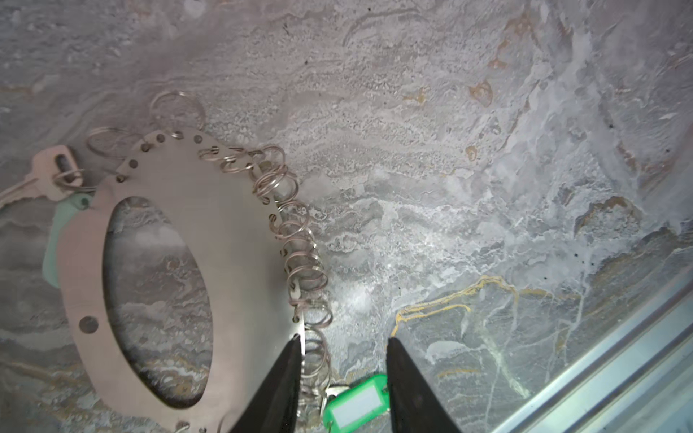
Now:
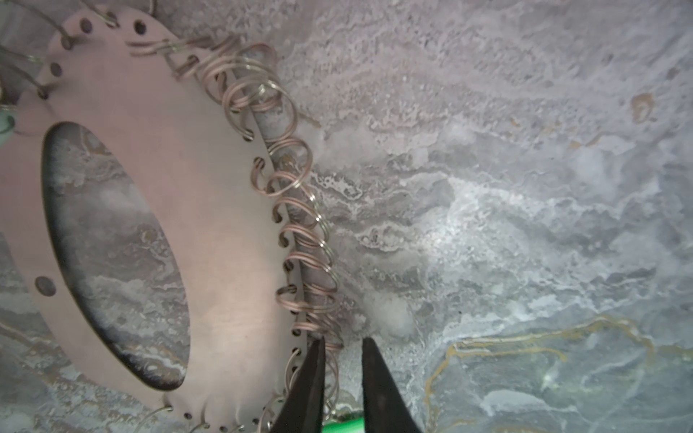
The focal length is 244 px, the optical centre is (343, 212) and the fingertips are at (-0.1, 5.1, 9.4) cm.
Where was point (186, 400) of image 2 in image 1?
[203, 414]
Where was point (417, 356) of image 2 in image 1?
[376, 326]
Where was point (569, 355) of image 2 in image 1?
[472, 307]
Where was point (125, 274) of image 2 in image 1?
[149, 298]
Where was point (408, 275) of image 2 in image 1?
[363, 266]
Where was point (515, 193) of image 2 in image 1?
[417, 206]
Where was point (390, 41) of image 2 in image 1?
[334, 126]
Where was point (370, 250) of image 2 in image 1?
[336, 253]
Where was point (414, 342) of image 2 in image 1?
[373, 316]
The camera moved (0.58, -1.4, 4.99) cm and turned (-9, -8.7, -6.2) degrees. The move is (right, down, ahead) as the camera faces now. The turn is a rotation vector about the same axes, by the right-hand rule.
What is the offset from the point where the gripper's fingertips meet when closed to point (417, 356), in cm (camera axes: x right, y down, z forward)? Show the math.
Match in image 1: (376, 326)
Lens distortion: small
With the camera's turn undone = (376, 326) rotated by (9, 8.7, 6.2) degrees = (401, 289)
Shift in y = 289 - 356 = -67 px
Pixels from centre = 289 - 212 = 77 px
Depth = (focal length * move down - pixels from centre * move ahead) / shift = (244 * (-1.4) - 77 * 4.99) / (-67) = (-341.6 - 384.23) / (-67) = -725.83 / (-67) = 10.8 cm
Right of the camera: about 3.3 cm
Down from the camera: about 6.0 cm
From the fingertips = (right, down, depth) - fingertips = (3.3, 6.0, 10.8) - (-0.1, 5.1, 9.4) = (3.4, 0.9, 1.4) cm
Between the fingers? maybe
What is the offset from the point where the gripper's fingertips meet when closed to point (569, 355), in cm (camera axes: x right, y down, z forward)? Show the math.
Match in image 1: (472, 307)
Lens distortion: small
With the camera's turn undone = (472, 307) rotated by (9, 8.7, 6.2) degrees = (505, 287)
Shift in y = 287 - 355 = -68 px
Pixels from centre = 287 - 212 = 75 px
Depth = (focal length * move down - pixels from centre * move ahead) / shift = (244 * (-1.4) - 75 * 4.99) / (-68) = (-341.6 - 374.25) / (-68) = -715.85 / (-68) = 10.5 cm
Right of the camera: about 9.8 cm
Down from the camera: about 5.8 cm
From the fingertips = (right, down, depth) - fingertips = (9.8, 5.8, 10.5) - (-0.1, 5.1, 9.4) = (9.9, 0.7, 1.1) cm
Between the fingers? no
